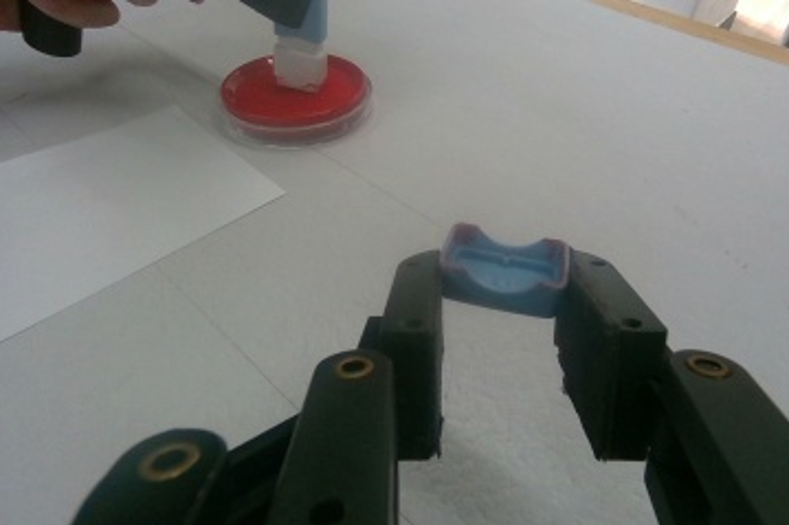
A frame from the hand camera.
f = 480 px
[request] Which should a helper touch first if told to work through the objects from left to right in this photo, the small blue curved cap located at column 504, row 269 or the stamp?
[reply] the stamp
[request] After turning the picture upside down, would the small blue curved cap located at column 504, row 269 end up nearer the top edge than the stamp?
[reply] yes
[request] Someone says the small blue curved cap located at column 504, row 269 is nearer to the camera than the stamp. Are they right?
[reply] yes
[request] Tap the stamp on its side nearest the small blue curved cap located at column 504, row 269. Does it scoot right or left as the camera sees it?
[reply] left
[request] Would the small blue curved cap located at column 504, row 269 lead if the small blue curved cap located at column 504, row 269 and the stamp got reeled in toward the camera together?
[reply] yes
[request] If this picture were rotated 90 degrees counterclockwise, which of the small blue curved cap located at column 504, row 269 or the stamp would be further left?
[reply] the stamp
